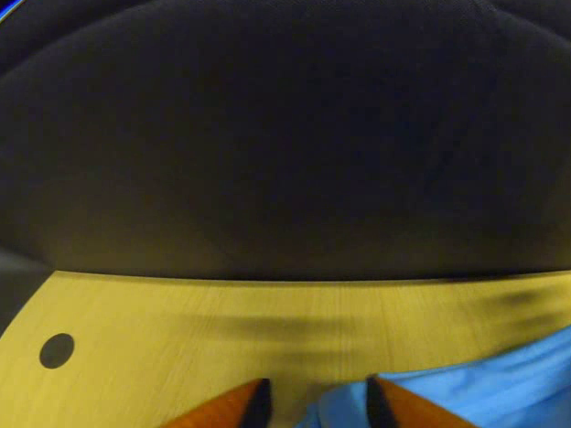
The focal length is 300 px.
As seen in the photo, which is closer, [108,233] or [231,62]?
[231,62]

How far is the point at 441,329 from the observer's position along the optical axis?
0.21 meters

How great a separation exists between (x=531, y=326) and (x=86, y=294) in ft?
1.57

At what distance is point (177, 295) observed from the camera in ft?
0.87

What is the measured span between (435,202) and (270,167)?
0.340 feet

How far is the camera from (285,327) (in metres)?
0.23

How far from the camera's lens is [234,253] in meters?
0.23

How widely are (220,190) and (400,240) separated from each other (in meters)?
0.13

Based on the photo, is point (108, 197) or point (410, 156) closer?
point (410, 156)

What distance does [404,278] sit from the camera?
247mm

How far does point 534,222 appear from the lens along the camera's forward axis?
0.560 feet

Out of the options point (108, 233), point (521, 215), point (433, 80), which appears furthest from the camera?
point (108, 233)

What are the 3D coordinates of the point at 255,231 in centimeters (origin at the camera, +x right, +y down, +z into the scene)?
(-2.1, 1.4, 20.9)

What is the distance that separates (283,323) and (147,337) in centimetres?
12.7

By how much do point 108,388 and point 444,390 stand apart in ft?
0.90

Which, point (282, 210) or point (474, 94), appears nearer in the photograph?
point (474, 94)

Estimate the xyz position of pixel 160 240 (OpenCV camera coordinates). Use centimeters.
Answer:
(-10.1, 2.1, 22.4)

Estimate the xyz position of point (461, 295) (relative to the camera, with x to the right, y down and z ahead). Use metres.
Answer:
(0.163, 0.083, 0.230)

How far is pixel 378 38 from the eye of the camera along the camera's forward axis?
97 millimetres

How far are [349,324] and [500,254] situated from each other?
15.1 cm

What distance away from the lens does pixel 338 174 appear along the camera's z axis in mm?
161

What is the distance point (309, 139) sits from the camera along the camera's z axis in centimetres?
14.4

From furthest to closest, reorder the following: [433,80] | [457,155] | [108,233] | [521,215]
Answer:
1. [108,233]
2. [521,215]
3. [457,155]
4. [433,80]
